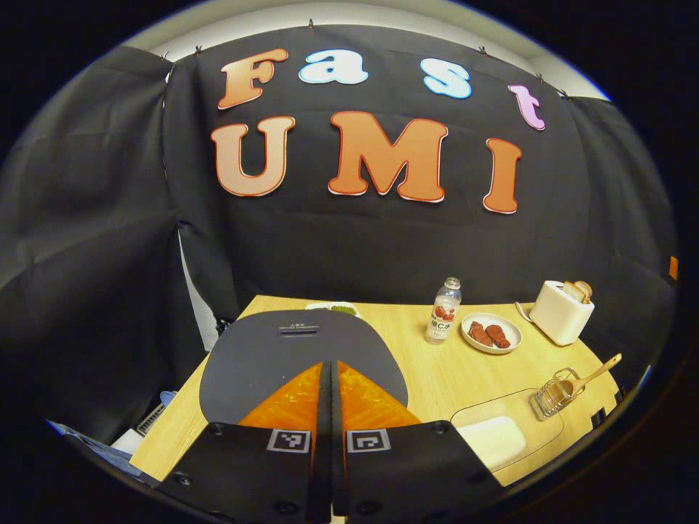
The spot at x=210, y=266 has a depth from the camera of 0.880 meters.
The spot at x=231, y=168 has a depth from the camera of 0.674 meters.
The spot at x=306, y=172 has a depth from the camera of 0.662 meters.
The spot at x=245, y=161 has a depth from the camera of 0.656 meters.
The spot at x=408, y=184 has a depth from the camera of 0.663 meters.
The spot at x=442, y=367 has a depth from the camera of 0.464 meters.
